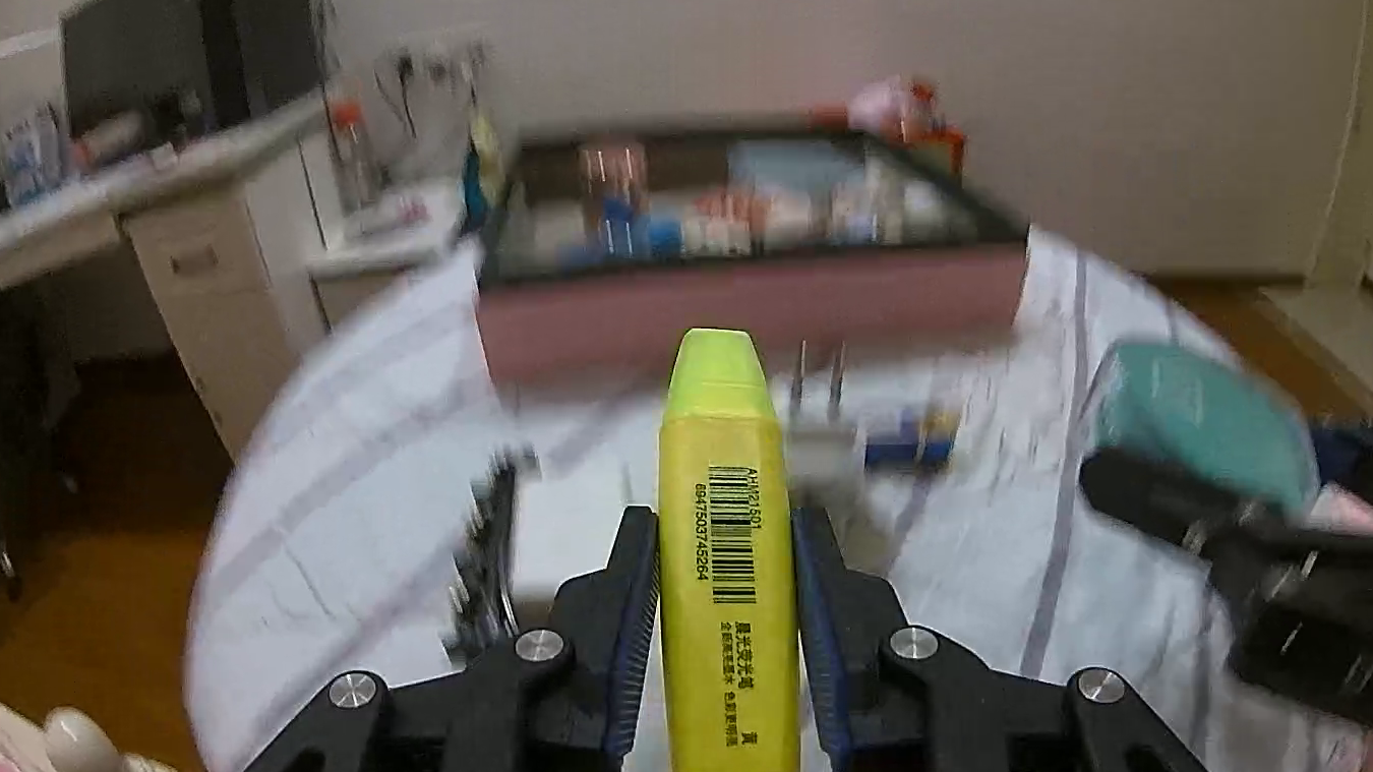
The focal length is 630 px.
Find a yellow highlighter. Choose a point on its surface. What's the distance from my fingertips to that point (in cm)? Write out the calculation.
Where the fingertips would meet: pixel (717, 526), depth ≈ 13.1 cm
Yellow highlighter: pixel (724, 499), depth ≈ 11.0 cm
Ahead = object depth - fingertip depth = 11.0 - 13.1 = -2.1 cm
Right of the fingertips ≈ 0.1 cm
Down from the fingertips ≈ -1.0 cm
Total distance = √(ahead² + right² + down²) = √((-2.1)² + 0.1² + (-1.0)²) = 2.3 cm
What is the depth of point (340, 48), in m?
1.09
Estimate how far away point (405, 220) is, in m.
1.11
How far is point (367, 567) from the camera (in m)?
0.18
